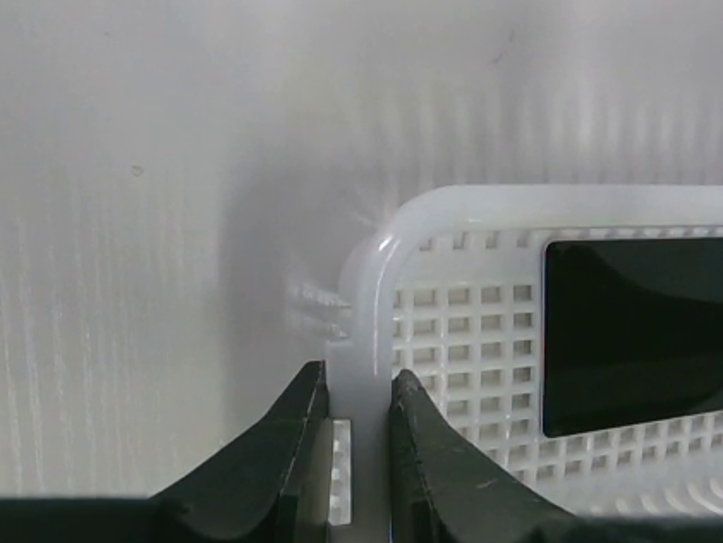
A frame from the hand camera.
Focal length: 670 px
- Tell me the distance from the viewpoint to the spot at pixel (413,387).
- About 127 millimetres from the camera.
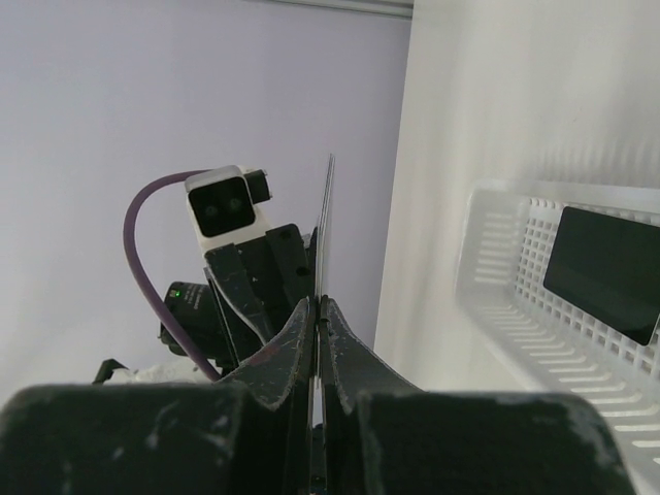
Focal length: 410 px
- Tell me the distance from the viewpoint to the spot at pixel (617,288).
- About 202 millimetres from the camera.
